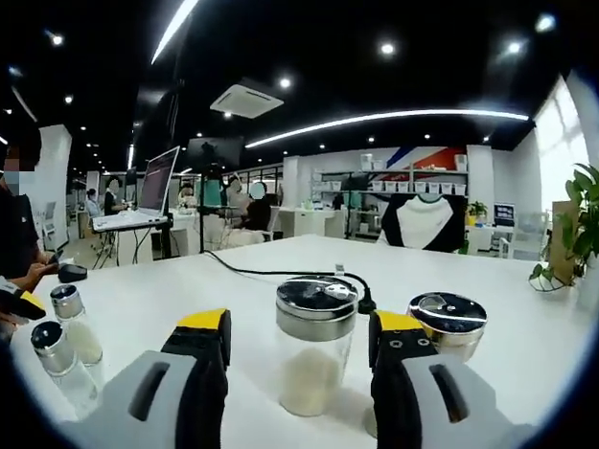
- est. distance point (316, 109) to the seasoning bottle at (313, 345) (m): 4.3
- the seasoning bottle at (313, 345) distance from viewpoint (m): 0.1
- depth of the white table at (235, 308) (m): 0.3
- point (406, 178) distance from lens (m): 4.3
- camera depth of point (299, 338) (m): 0.1
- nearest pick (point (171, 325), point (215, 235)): point (171, 325)
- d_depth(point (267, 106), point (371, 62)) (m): 0.9
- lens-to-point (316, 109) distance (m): 3.7
